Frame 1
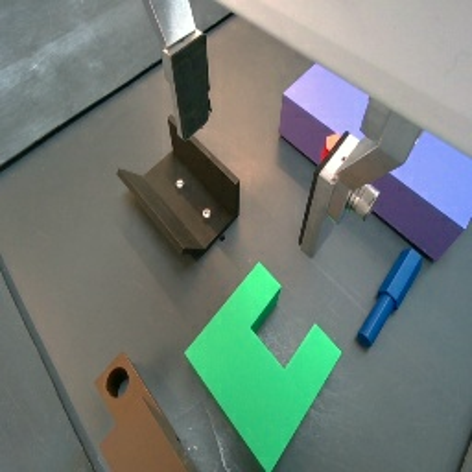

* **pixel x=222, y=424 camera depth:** 25.7 cm
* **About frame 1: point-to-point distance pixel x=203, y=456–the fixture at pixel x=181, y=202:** 20.9 cm
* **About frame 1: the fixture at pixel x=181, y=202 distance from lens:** 35.6 cm
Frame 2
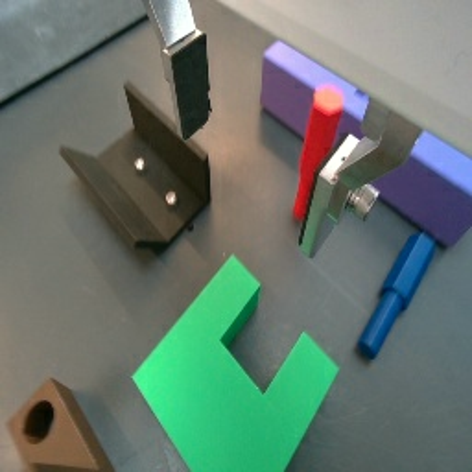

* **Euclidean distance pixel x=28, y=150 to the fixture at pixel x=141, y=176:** 14.1 cm
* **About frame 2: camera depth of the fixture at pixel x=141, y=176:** 29.8 cm
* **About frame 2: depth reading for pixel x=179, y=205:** 28.3 cm
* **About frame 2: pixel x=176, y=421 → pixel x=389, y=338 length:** 17.5 cm
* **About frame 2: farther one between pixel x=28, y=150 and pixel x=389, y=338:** Pixel x=28, y=150
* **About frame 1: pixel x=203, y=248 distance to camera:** 32.7 cm
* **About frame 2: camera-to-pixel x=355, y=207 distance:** 12.0 cm
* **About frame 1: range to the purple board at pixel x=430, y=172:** 31.2 cm
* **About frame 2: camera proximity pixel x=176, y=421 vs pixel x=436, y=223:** Pixel x=176, y=421
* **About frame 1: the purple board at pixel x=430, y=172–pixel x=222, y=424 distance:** 29.4 cm
